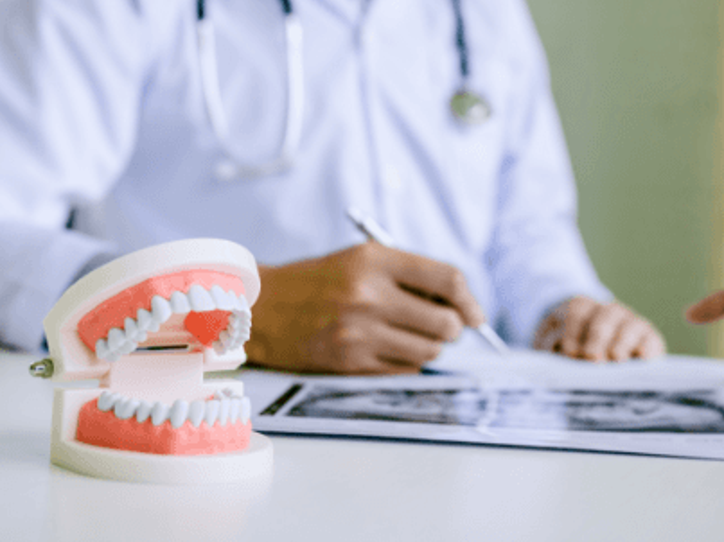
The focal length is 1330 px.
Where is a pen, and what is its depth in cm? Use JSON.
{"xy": [390, 243], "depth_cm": 79.4}
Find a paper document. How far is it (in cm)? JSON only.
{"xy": [545, 411], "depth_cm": 64.7}
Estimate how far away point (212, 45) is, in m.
1.06
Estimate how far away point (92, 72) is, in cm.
101.2
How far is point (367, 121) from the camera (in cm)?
110.9
